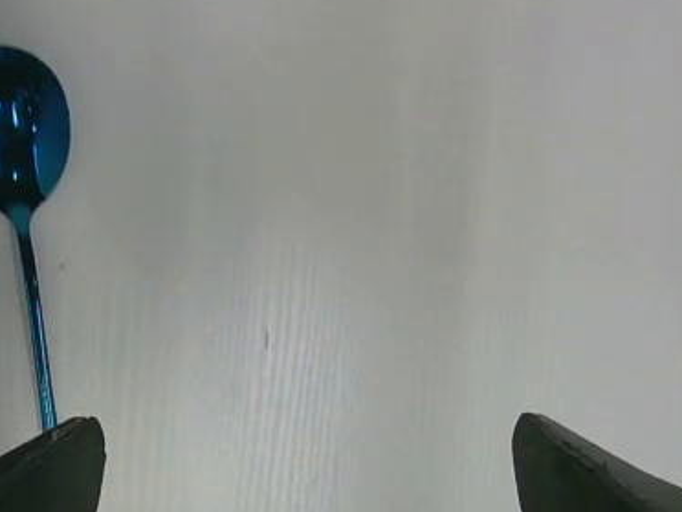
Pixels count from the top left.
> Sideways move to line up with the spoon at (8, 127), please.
Estimate: 9.9 centimeters left.
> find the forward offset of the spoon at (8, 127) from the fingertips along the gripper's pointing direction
About 12.3 centimeters along the axis.
